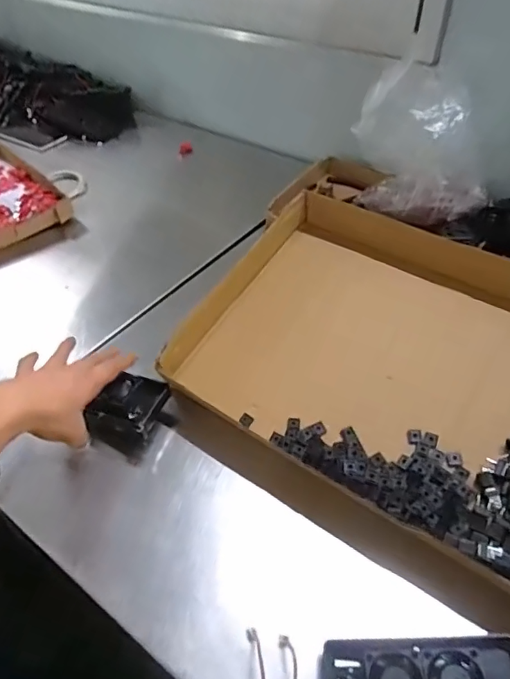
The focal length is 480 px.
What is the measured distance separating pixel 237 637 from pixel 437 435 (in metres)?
0.260

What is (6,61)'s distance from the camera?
111.4 cm

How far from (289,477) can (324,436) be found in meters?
0.055

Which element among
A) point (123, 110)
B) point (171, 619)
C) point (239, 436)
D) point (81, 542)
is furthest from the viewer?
point (123, 110)

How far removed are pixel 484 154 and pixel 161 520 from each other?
749 millimetres

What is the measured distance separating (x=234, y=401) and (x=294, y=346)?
0.323 ft

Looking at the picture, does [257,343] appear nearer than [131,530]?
No

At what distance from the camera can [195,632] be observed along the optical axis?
0.396 metres

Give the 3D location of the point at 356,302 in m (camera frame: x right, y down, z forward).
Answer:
(0.125, -0.046, 0.596)

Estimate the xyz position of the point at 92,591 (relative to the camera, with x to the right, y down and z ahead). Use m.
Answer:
(-0.142, 0.219, 0.419)

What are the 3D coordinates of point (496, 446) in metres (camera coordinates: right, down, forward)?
(0.232, 0.103, 0.464)

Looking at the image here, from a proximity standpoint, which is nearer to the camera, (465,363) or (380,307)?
(465,363)

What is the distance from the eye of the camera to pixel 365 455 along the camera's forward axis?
480mm

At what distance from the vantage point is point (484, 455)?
1.513 feet

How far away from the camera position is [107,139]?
1.047m

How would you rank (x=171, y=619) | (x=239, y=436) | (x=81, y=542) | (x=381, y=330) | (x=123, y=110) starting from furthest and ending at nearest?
1. (x=123, y=110)
2. (x=381, y=330)
3. (x=239, y=436)
4. (x=81, y=542)
5. (x=171, y=619)

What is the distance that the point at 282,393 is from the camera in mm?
537

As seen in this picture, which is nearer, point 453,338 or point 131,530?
point 131,530

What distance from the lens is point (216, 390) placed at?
536 millimetres

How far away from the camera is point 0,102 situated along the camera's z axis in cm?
109.5

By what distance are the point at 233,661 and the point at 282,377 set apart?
274 mm

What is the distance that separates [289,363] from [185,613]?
27.3 cm

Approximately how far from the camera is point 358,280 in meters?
0.607
